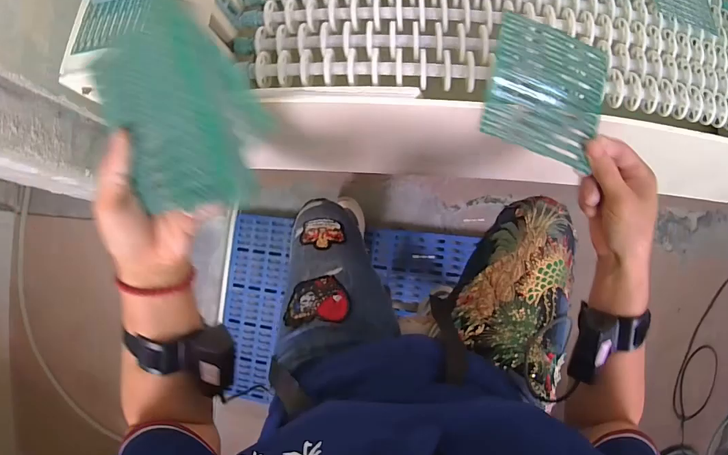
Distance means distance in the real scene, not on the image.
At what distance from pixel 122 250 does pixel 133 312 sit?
0.064 metres

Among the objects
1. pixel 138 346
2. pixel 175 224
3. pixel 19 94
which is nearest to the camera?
pixel 175 224

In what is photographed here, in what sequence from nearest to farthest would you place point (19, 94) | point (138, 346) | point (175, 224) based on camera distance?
1. point (175, 224)
2. point (138, 346)
3. point (19, 94)

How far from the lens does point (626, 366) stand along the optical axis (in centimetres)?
33.4

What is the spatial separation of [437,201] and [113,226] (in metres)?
1.122

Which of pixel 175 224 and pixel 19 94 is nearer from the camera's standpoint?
pixel 175 224

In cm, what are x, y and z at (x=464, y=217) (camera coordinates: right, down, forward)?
(30.9, -2.9, 126.8)

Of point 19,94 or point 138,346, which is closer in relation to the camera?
point 138,346

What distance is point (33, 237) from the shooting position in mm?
1517

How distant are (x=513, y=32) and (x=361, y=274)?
16.54 inches

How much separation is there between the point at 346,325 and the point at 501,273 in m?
0.234

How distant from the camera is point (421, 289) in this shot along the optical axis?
125.0 centimetres

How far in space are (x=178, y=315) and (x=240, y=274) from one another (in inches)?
41.38

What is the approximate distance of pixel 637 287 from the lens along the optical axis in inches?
12.72

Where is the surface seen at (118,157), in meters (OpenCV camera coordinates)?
(-0.155, -0.045, 0.235)

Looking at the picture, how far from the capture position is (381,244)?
4.235 ft

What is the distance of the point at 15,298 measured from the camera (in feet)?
5.019

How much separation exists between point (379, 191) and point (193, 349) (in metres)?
1.053

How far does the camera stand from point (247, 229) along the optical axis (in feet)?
4.382

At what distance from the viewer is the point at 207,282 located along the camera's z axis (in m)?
1.368

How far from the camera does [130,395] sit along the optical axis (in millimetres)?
324

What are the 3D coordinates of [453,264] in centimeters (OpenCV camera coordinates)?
(26.6, 10.9, 123.5)
